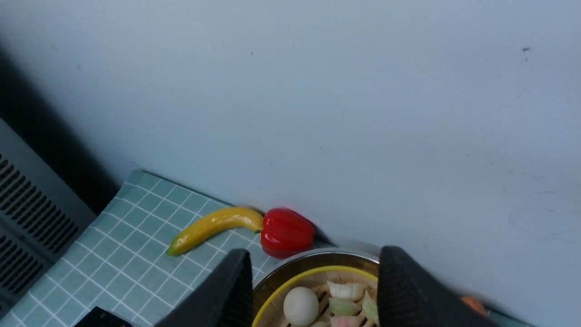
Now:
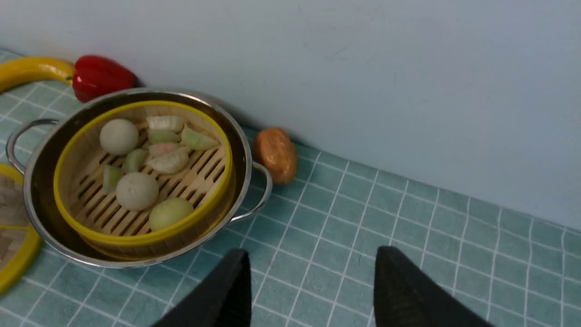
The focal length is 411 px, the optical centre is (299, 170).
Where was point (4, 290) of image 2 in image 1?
out of view
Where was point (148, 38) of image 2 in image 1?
[329, 201]
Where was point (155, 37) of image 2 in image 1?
[336, 201]
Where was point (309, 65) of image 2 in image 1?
[518, 242]
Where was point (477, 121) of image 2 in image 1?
out of view
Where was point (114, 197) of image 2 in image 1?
out of view
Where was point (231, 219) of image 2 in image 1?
out of view
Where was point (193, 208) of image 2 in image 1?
out of view
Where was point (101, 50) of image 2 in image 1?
[286, 205]
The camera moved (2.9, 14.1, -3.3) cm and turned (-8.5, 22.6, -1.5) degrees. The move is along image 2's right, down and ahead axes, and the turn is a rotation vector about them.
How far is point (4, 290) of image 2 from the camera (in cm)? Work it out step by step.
Same point in image 1: out of view, so can't triangulate
Depth by eye: about 49.6 cm
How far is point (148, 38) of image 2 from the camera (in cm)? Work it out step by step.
Same point in image 1: (329, 201)
Lens distortion: small
With the camera's turn undone = (329, 201) rotated by (8.5, -22.6, 1.5) degrees = (162, 138)
Disparity in y = 138 - 38 = 100 px
Pixels from centre = 138 - 170 = -32 px
Depth = (focal length * move down - pixels from centre * move ahead) / disparity = (411 * 14.1 - (-32) * (-3.3)) / 100 = (5795.1 - 105.6) / 100 = 5689.5 / 100 = 56.9 cm
